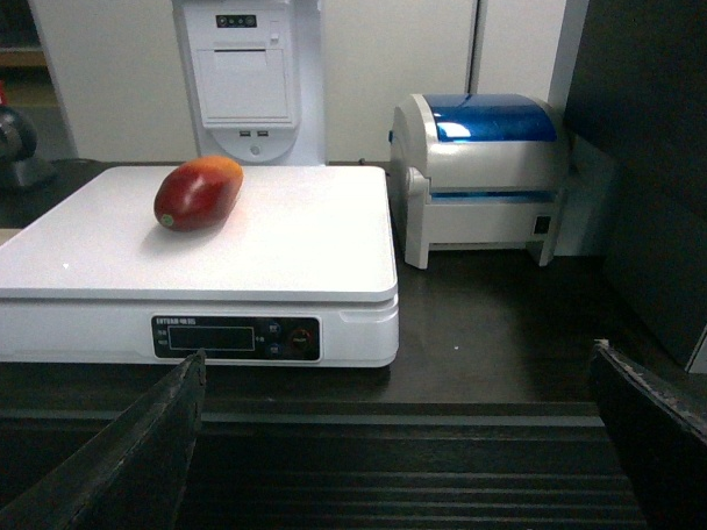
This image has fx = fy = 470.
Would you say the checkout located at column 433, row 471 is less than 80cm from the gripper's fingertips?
Yes
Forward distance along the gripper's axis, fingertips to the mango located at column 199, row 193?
11.9in
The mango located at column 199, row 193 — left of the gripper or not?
Yes
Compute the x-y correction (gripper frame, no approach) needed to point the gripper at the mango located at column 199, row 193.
Left 5.6in; down 3.3in
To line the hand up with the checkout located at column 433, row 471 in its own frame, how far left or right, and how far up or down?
Right 2.4in; down 11.4in
